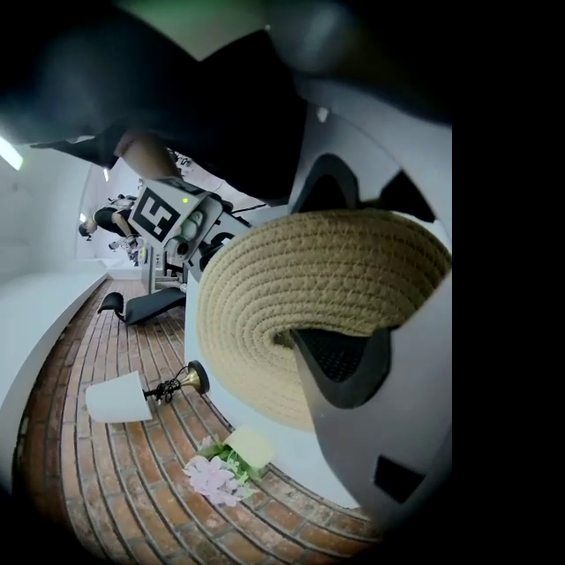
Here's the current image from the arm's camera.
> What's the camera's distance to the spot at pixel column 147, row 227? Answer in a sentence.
In camera coordinates, the spot at pixel column 147, row 227 has a depth of 0.147 m.
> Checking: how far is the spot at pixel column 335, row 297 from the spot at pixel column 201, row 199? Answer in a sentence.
The vector from the spot at pixel column 335, row 297 to the spot at pixel column 201, row 199 has a length of 0.160 m.
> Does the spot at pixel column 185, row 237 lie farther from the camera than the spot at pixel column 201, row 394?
No
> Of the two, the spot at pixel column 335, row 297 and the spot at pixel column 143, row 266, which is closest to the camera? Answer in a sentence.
Between the spot at pixel column 335, row 297 and the spot at pixel column 143, row 266, the lens is nearest to the spot at pixel column 335, row 297.
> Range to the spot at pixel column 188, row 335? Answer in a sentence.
The photo places the spot at pixel column 188, row 335 at a depth of 0.508 m.
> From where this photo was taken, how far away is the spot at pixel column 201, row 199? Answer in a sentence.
The spot at pixel column 201, row 199 lies at roughly 0.135 m from the camera.
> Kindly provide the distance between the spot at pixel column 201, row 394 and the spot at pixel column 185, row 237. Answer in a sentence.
The real-world distance between the spot at pixel column 201, row 394 and the spot at pixel column 185, row 237 is approximately 0.514 m.
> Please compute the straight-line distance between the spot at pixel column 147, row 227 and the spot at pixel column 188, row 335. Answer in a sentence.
The distance of the spot at pixel column 147, row 227 from the spot at pixel column 188, row 335 is about 0.462 m.
